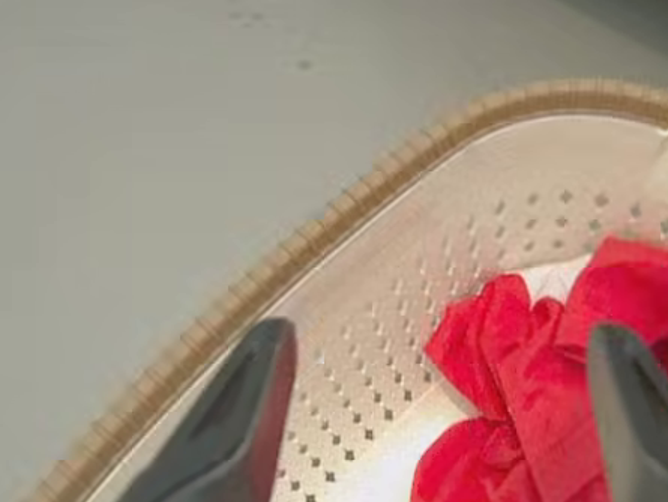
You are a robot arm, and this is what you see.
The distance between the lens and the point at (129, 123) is 18.5 in.
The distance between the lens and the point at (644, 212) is 10.2 in.
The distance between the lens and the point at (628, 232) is 10.5 in.
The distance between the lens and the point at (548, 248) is 11.2 in.
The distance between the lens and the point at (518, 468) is 10.7 in.
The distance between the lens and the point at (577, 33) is 18.0 in.
